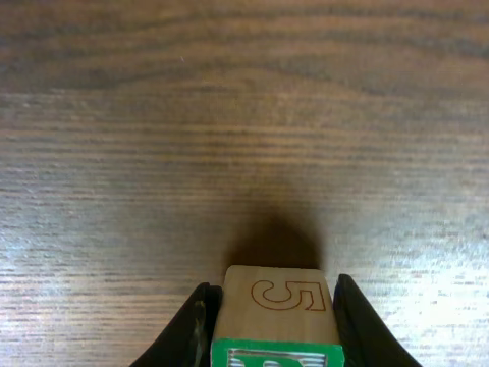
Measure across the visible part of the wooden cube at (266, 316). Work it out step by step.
Physical size: about 2.8 cm
Endpoints: (218, 316), (333, 316)
Apparent size = 333 - 218 = 115 px
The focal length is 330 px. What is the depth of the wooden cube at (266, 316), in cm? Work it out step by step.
Distance from the camera = focal length * physical size / apparent size = 330 * 2.8 / 115 = 8.0 cm
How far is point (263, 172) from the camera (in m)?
0.094
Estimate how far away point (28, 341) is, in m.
0.108
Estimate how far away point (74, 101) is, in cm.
8.7
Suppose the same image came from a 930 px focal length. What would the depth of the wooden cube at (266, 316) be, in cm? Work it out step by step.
Distance from the camera = focal length * physical size / apparent size = 930 * 2.8 / 115 = 22.6 cm
